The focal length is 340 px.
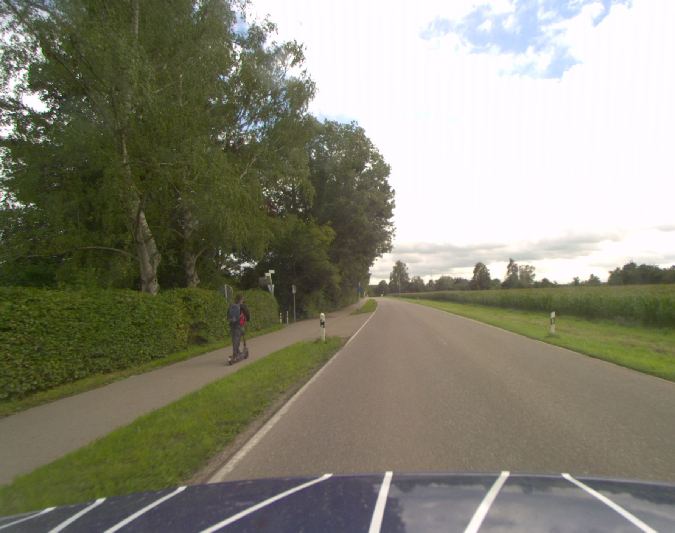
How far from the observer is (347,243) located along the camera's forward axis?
1475 inches

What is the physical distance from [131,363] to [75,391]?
1.88m

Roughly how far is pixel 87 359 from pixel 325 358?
5.63m

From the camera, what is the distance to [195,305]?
555 inches

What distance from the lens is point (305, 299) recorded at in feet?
95.9

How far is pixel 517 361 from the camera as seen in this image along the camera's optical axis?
7.41 m

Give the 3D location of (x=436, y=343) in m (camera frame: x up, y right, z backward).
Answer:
(-2.48, 3.26, -10.63)

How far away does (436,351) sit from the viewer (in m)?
9.25

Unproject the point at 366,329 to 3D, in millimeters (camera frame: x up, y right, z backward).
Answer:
(-3152, 1598, -17102)

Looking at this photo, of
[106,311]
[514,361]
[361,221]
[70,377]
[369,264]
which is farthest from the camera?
[369,264]

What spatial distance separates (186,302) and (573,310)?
22111 millimetres

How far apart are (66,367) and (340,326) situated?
44.2 feet

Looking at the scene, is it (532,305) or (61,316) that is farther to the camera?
(532,305)

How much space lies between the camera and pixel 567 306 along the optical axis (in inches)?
821

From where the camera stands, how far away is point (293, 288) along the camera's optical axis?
30.4m

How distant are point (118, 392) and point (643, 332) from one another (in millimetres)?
17841

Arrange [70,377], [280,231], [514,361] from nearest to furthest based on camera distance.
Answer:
[514,361] < [70,377] < [280,231]

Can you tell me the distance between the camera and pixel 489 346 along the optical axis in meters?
9.72

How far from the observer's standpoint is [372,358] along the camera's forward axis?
29.7ft

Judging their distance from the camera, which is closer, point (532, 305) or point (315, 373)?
point (315, 373)

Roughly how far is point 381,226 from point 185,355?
30.5 metres

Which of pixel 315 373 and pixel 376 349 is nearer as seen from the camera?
pixel 315 373

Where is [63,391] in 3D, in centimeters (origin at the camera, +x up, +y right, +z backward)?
(-286, -603, -857)
